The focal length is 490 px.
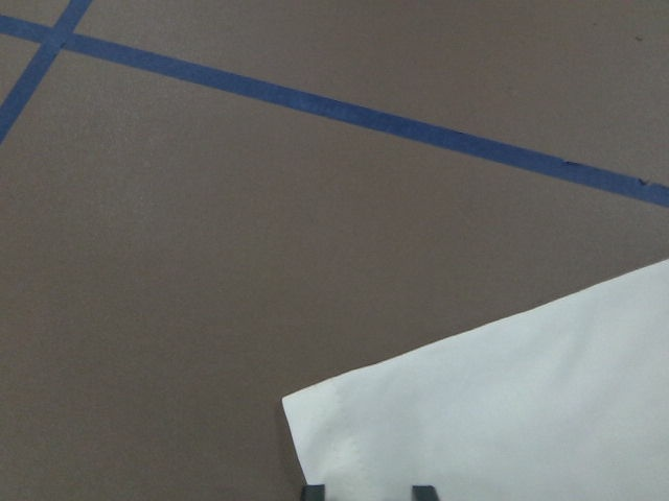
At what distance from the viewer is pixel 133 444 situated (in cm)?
16.3

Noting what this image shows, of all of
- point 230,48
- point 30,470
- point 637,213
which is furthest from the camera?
point 230,48

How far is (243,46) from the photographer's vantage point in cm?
22.2

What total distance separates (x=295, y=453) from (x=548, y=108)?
174mm

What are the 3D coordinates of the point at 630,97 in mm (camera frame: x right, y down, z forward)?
(130, -68, 212)

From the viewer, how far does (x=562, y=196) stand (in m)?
0.20

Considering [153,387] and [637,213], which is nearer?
[153,387]

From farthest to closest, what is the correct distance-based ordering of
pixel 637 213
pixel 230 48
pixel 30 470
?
pixel 230 48, pixel 637 213, pixel 30 470

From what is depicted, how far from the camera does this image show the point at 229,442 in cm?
16.4

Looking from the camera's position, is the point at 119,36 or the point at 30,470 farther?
the point at 119,36

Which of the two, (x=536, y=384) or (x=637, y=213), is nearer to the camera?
(x=536, y=384)

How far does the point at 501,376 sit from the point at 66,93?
0.701ft

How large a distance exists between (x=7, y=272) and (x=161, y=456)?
93 millimetres

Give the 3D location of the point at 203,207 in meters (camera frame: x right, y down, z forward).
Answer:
(-0.052, -0.018, 0.194)

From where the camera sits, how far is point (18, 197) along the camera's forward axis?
0.20 meters

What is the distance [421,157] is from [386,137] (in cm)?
1.7

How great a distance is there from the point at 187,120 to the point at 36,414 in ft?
0.41

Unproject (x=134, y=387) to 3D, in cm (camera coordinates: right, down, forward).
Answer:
(-7.0, 4.7, 17.0)

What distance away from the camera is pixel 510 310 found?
7.06 inches

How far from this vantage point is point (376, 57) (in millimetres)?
220

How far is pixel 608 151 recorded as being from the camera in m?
0.20

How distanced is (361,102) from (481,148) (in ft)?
0.18

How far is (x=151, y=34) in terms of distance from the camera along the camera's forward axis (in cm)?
22.4
